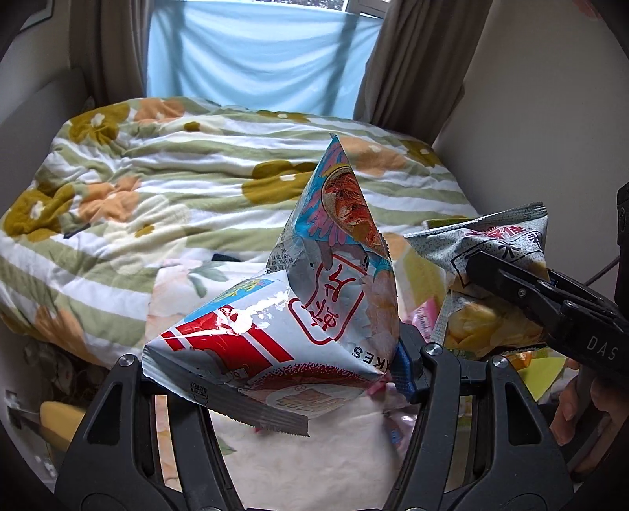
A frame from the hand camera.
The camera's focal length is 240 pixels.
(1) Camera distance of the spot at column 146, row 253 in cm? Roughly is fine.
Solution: 51 cm
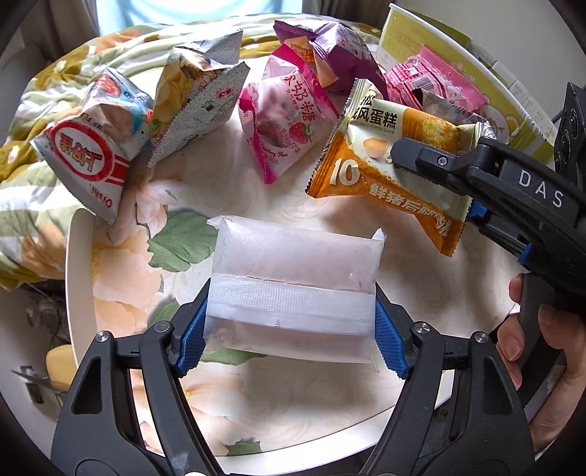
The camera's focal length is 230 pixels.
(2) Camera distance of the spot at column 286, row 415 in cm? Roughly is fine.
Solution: 12 cm
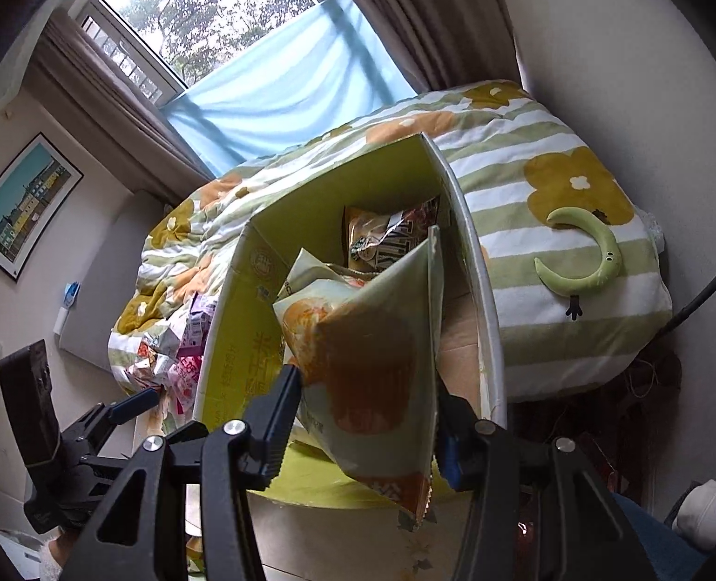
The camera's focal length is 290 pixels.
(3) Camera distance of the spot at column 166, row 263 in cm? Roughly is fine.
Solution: 104 cm
